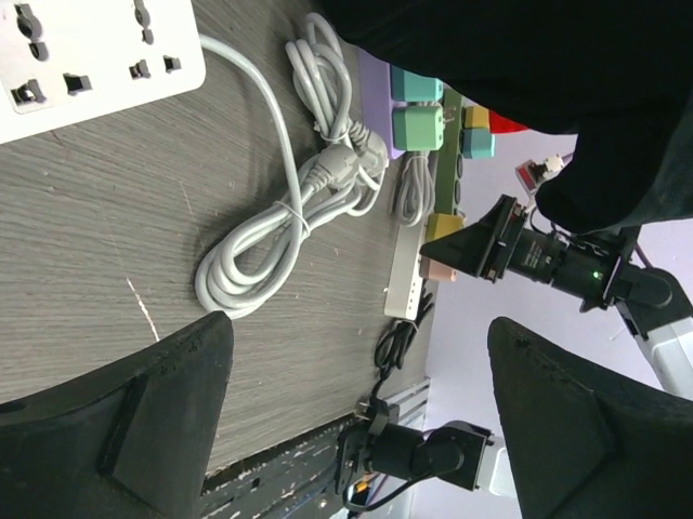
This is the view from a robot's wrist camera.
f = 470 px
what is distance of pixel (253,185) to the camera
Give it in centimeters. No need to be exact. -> I'd estimate 33 centimeters.
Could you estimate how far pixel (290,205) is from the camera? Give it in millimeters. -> Close to 321 millimeters.
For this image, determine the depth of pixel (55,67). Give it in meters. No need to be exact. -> Roughly 0.17 meters.
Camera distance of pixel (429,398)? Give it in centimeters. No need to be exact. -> 89 centimeters.
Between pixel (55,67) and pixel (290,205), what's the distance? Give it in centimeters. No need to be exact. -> About 17 centimeters apart.
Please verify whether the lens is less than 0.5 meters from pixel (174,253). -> yes
